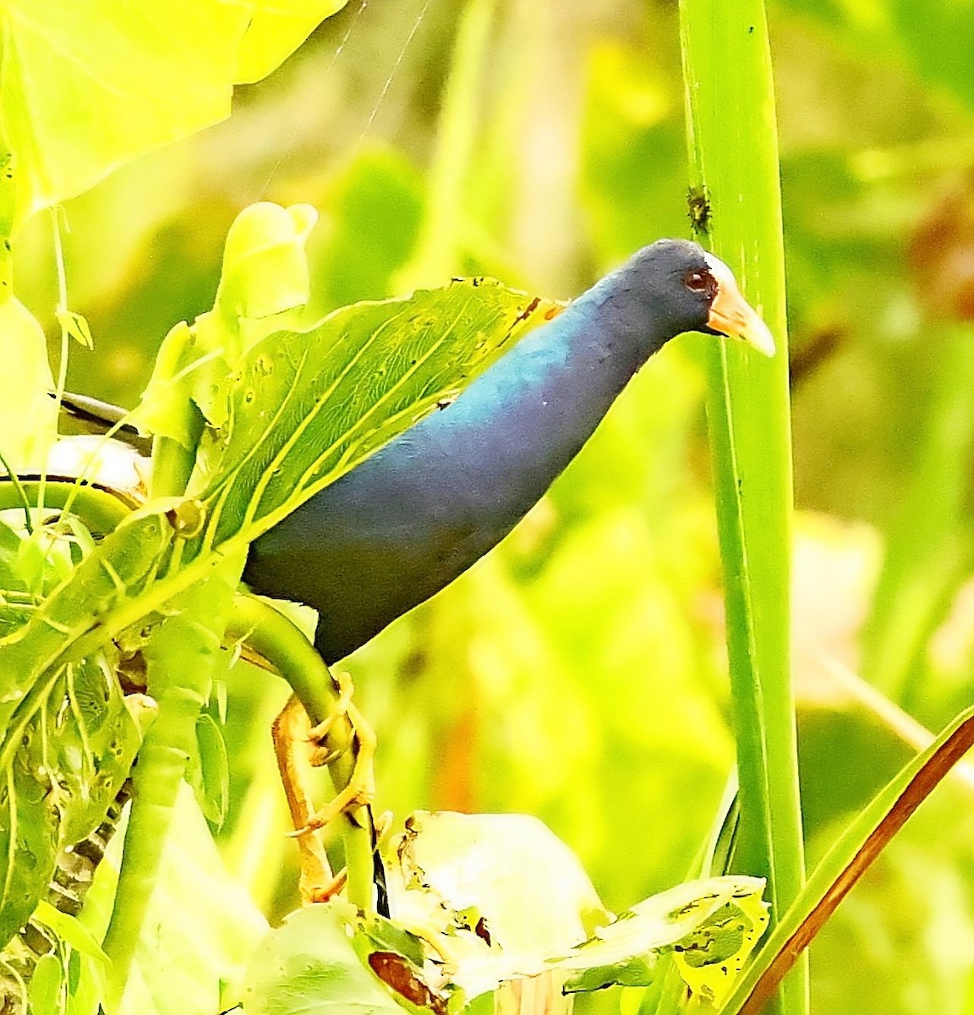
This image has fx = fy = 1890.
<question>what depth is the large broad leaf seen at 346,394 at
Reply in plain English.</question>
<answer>The large broad leaf seen at 346,394 sits about 0.684 meters away.</answer>
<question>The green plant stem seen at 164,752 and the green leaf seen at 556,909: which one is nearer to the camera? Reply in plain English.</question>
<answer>The green plant stem, by the look of it.</answer>
